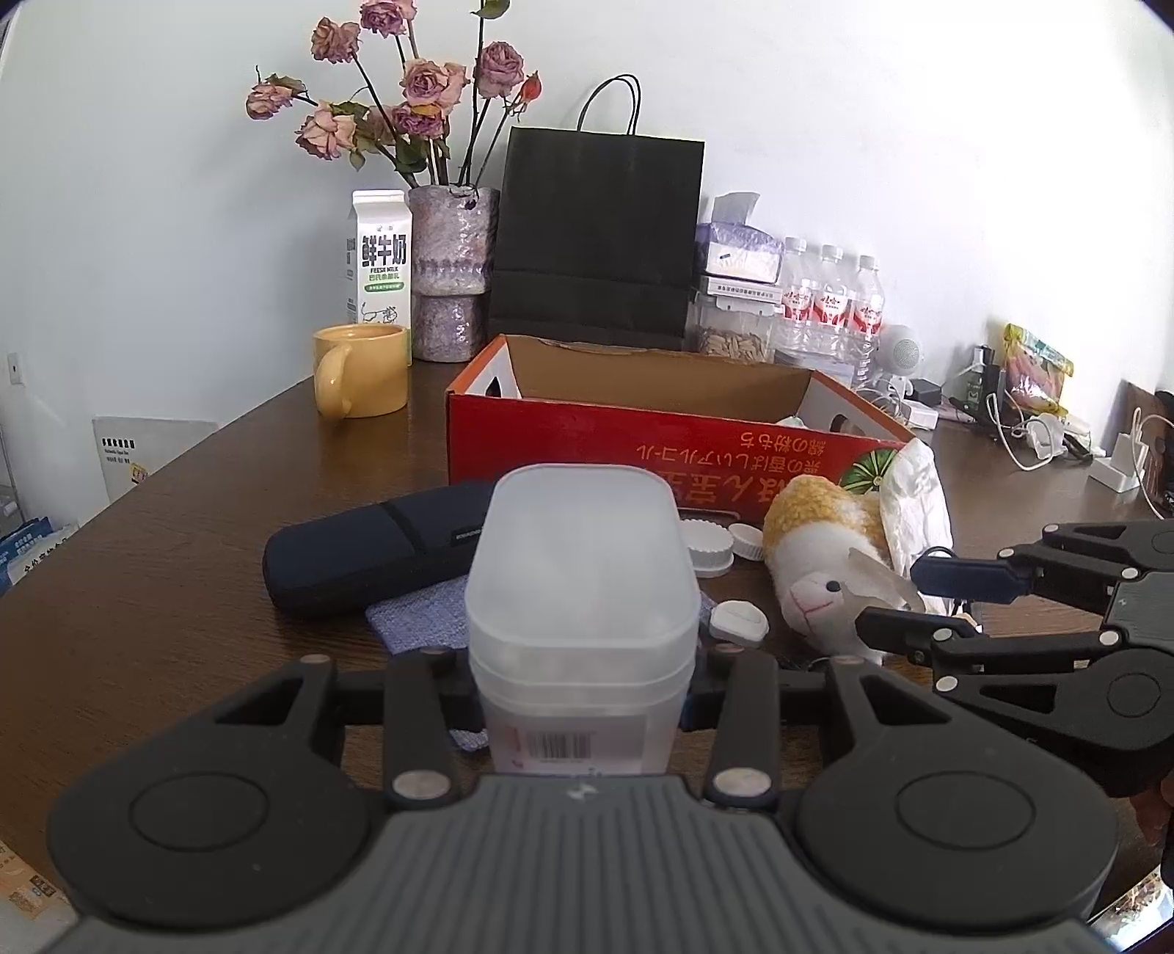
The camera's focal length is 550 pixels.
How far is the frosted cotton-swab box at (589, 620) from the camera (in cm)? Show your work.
True size ≈ 4.0 cm
Opposite edges: (467, 620), (698, 620)
Apparent size = 698 - 467 = 231 px
Depth = focal length × true size / apparent size = 550 × 4.0 / 231 = 9.5 cm
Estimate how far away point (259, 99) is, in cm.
47.4
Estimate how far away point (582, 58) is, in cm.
61.4
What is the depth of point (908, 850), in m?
0.041
